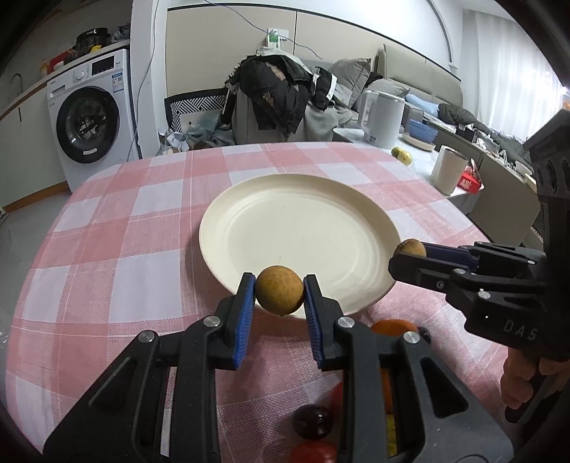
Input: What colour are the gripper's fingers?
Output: Black
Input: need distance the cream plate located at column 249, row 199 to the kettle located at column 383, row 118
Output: Looks like 0.733 meters.
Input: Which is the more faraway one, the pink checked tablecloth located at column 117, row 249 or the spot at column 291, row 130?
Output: Farther: the spot at column 291, row 130
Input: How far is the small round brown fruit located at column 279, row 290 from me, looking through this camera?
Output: 0.106 meters, roughly.
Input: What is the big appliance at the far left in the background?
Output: A washing machine
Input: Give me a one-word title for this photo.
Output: Grasping
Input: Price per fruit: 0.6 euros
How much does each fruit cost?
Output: Each fruit costs 0.6 euros.
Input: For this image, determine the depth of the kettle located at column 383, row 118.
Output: Depth: 0.706 meters.
